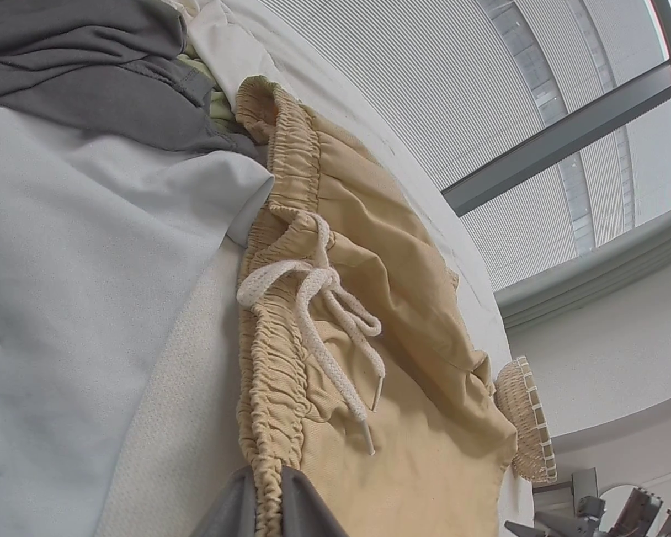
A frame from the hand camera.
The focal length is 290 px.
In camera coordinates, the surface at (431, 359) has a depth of 213 millimeters.
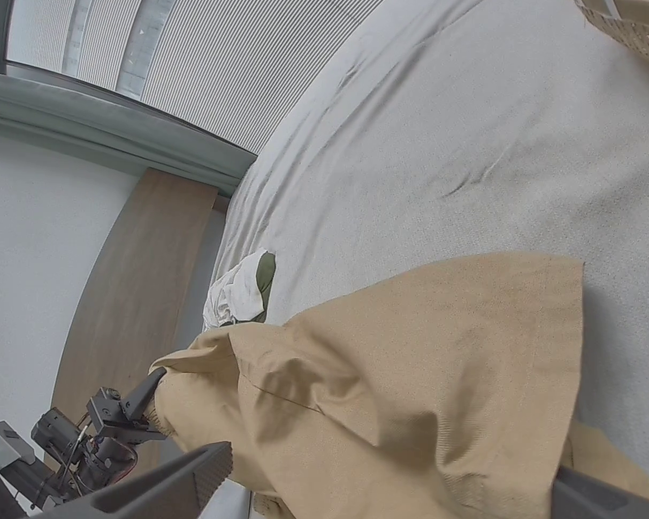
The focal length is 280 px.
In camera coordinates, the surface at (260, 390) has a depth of 155 millimeters.
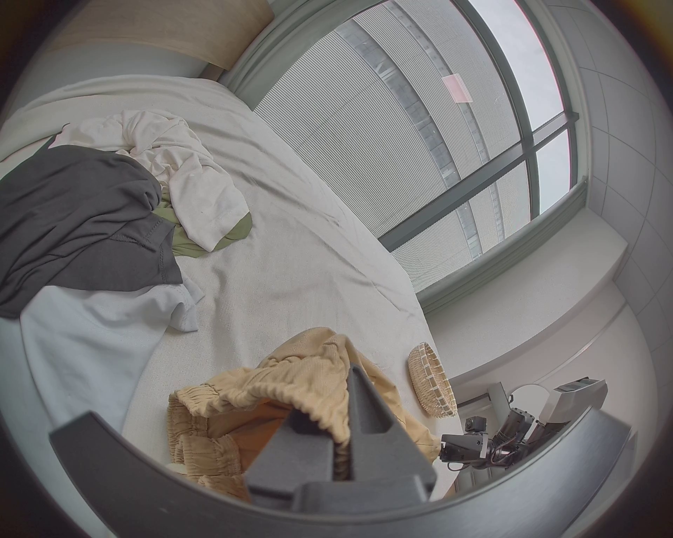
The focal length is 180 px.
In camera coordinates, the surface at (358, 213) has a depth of 1341 millimeters.
